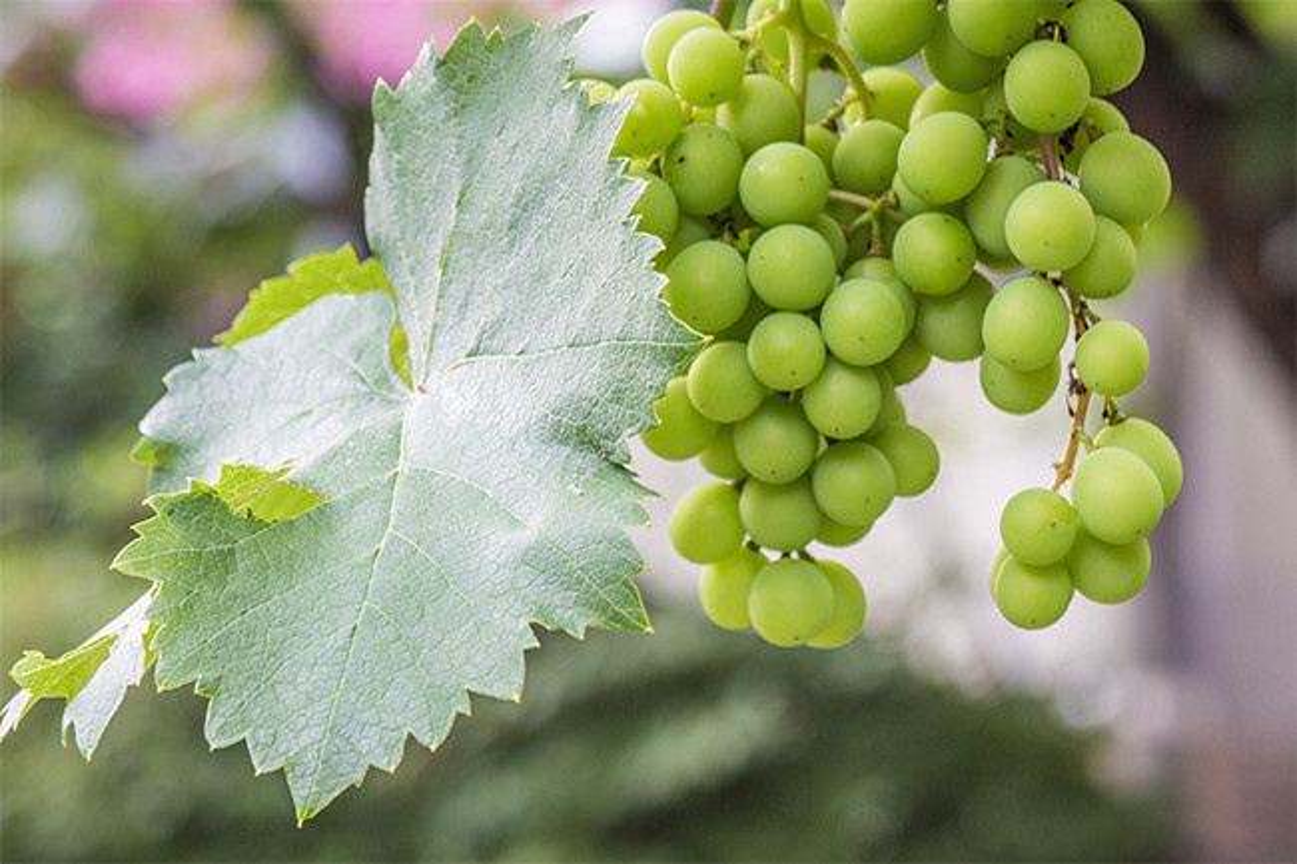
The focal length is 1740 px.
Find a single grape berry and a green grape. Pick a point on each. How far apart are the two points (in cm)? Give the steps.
Single grape berry: at (1116, 495), depth ≈ 27.8 cm
Green grape: at (998, 200), depth ≈ 28.9 cm
Offset across the image ≈ 5.1 cm
Depth offset = 28.9 − 27.8 = 1.1 cm
Straight-line distance = √(offset across the image² + depth offset²) = √(5.1² + 1.1²) = 5.2 cm
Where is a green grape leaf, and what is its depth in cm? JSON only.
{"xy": [422, 447], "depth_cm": 28.4}
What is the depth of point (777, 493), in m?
0.316
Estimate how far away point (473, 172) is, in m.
0.294
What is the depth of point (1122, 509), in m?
0.277
